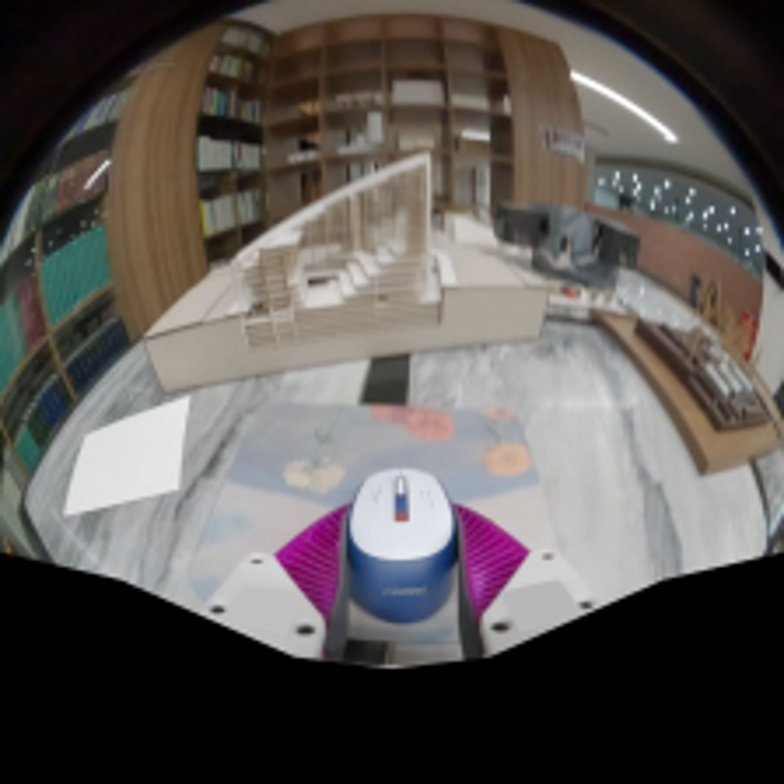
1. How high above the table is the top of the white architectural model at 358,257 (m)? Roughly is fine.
0.22
